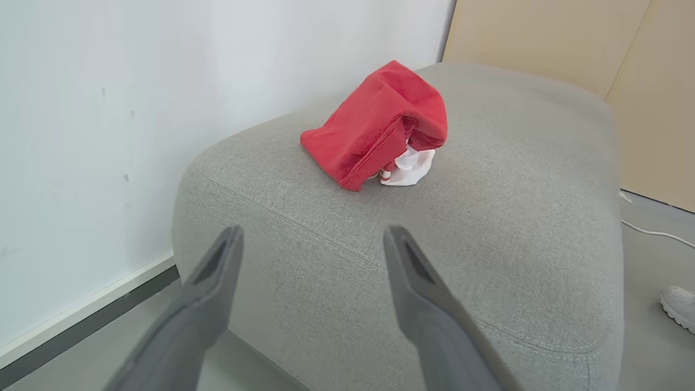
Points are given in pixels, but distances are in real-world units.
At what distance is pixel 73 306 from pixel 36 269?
0.096 metres

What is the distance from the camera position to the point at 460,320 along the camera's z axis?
80mm

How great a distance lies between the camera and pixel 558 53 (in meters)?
1.355

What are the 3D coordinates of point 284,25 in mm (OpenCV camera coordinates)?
(-126, -343, 722)

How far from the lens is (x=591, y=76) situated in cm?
135.2

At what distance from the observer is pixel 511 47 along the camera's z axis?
4.591ft

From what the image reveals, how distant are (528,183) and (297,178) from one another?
0.297m

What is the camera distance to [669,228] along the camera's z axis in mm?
1275

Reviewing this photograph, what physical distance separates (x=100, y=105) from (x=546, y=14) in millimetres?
1436

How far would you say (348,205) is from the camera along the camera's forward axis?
1.304 ft

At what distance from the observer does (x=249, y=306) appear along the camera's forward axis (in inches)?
16.95

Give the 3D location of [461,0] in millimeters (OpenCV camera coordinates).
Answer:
(423, -726, 1395)

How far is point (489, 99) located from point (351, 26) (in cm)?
39.5

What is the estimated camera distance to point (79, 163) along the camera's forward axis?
0.460 metres

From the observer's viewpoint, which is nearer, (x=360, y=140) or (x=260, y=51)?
(x=360, y=140)

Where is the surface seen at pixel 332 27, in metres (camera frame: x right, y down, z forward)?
(-0.035, -0.396, 0.857)

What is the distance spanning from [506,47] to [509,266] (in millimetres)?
1300

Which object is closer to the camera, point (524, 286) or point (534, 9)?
point (524, 286)

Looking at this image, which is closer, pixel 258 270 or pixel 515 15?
pixel 258 270

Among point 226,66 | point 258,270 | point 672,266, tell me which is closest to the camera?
point 258,270

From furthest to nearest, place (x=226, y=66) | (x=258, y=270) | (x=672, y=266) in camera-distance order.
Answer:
1. (x=672, y=266)
2. (x=226, y=66)
3. (x=258, y=270)

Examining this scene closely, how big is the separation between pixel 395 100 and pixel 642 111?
1403 millimetres

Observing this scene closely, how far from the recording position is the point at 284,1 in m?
0.695
